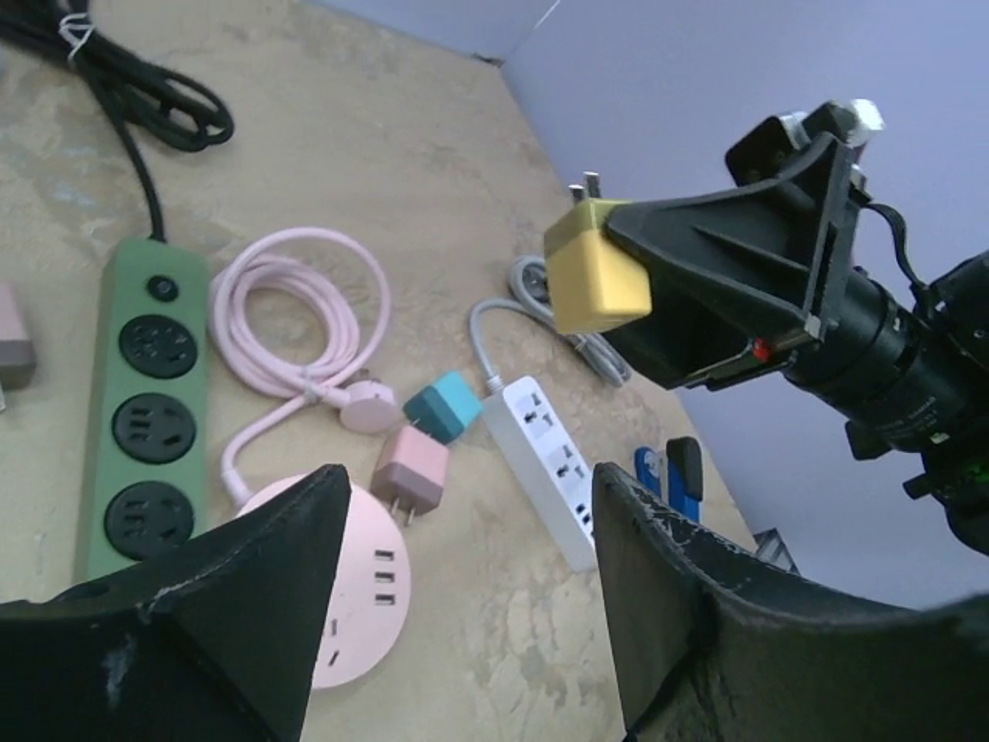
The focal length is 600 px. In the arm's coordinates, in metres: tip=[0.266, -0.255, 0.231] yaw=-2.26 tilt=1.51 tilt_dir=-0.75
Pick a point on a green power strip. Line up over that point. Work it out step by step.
Green power strip: pixel (142, 510)
Spot straight below the gripper: (186, 646)
Gap right in the image: about -0.042 m
Gap up in the image: about 0.045 m
Image right, in the arm's axes = (cos(yaw), sin(yaw)) = (cos(-2.26), sin(-2.26)) = (-0.636, -0.772)
Image up, in the arm's axes = (-sin(yaw), cos(yaw)) = (0.772, -0.636)
Move = gap right * image right + gap up * image up = -0.042 * (-0.636, -0.772) + 0.045 * (0.772, -0.636) = (0.061, 0.004) m
New position = tip + move = (0.266, -0.255) + (0.061, 0.004) = (0.327, -0.251) m
Distance to move = sqrt(0.061^2 + 0.004^2) = 0.061 m
Already lined up (within 0.02 m)? 0.061 >= 0.02, so no
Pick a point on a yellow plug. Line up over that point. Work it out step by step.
Yellow plug: pixel (598, 286)
Spot straight below the gripper: (186, 646)
Gap right in the image: about 0.048 m
Gap up in the image: about 0.088 m
Image right, in the arm's axes = (cos(yaw), sin(yaw)) = (cos(-2.26), sin(-2.26)) = (-0.636, -0.772)
Image up, in the arm's axes = (-sin(yaw), cos(yaw)) = (0.772, -0.636)
Move = gap right * image right + gap up * image up = 0.048 * (-0.636, -0.772) + 0.088 * (0.772, -0.636) = (0.037, -0.093) m
New position = tip + move = (0.266, -0.255) + (0.037, -0.093) = (0.303, -0.348) m
Distance to move = sqrt(0.037^2 + (-0.093)^2) = 0.100 m
Already lined up (within 0.02 m)? 0.100 >= 0.02, so no
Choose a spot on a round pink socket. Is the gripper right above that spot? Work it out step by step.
Round pink socket: pixel (373, 588)
Spot straight below the gripper: (186, 646)
Gap right in the image: about 0.078 m
Gap up in the image: about 0.037 m
Image right, in the arm's axes = (cos(yaw), sin(yaw)) = (cos(-2.26), sin(-2.26)) = (-0.636, -0.772)
Image up, in the arm's axes = (-sin(yaw), cos(yaw)) = (0.772, -0.636)
Move = gap right * image right + gap up * image up = 0.078 * (-0.636, -0.772) + 0.037 * (0.772, -0.636) = (-0.021, -0.084) m
New position = tip + move = (0.266, -0.255) + (-0.021, -0.084) = (0.245, -0.339) m
Distance to move = sqrt((-0.021)^2 + (-0.084)^2) = 0.087 m
Lined up (within 0.02 m)? 0.087 >= 0.02, so no
